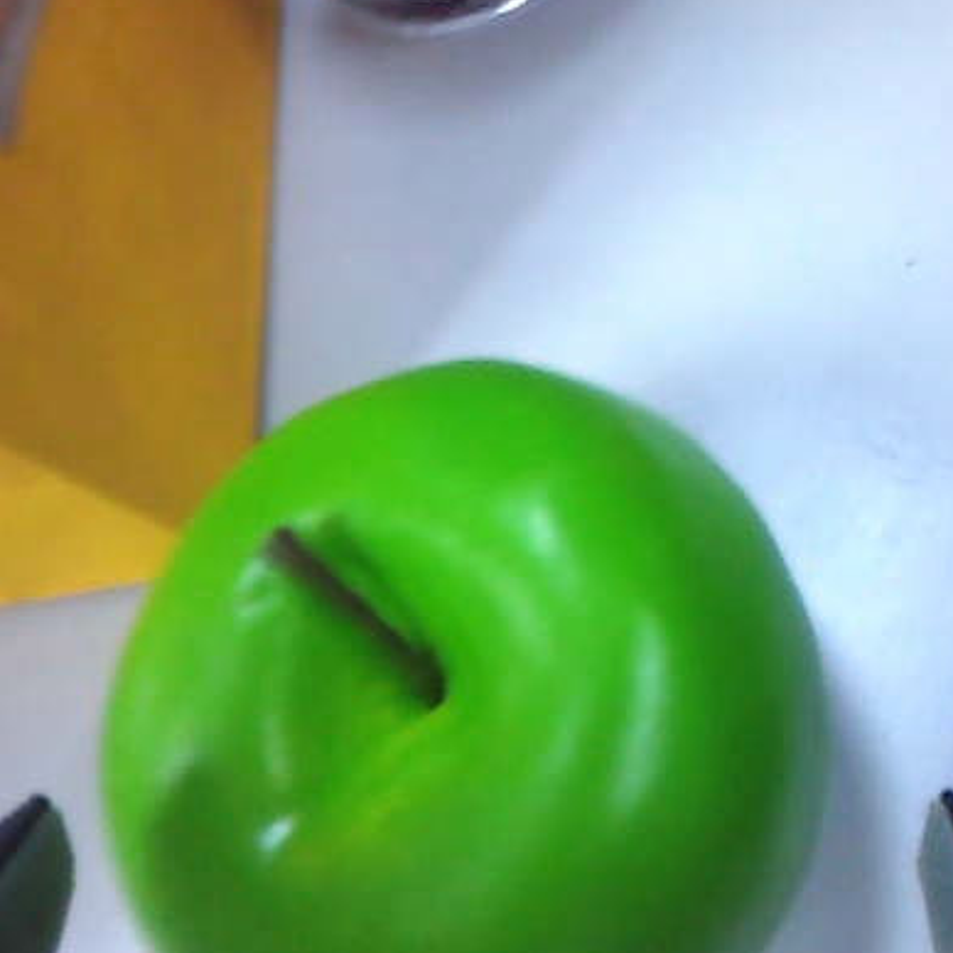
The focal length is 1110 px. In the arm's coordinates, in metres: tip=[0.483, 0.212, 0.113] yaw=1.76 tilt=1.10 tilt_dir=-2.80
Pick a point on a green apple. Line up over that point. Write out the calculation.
Green apple: pixel (467, 679)
Where the gripper would land: (520, 823)
Gap right in the image ≈ -0.006 m
Gap up in the image ≈ 0.013 m
Image right, in the arm's axes = (cos(yaw), sin(yaw)) = (cos(1.76), sin(1.76)) = (-0.188, 0.982)
Image up, in the arm's axes = (-sin(yaw), cos(yaw)) = (-0.982, -0.188)
Move = gap right · image right + gap up · image up = -0.006 · (-0.188, 0.982) + 0.013 · (-0.982, -0.188) = (-0.012, -0.008) m
Target = tip + move = (0.483, 0.212) + (-0.012, -0.008) = (0.471, 0.204) m
Length of the move = √((-0.012)² + (-0.008)²) = 0.014 m
Lined up before moving (within 0.02 m)? 0.014 < 0.02, so yes
